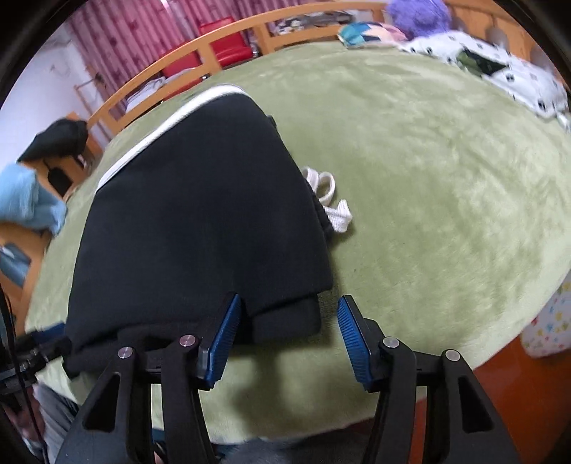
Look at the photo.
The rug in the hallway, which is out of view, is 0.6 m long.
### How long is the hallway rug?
0.6 m

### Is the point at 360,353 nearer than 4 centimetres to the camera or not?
Nope.

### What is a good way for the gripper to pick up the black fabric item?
Pinch a fold and lift gently

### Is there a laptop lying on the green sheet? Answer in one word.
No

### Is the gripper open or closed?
Open

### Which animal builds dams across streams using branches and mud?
The beaver

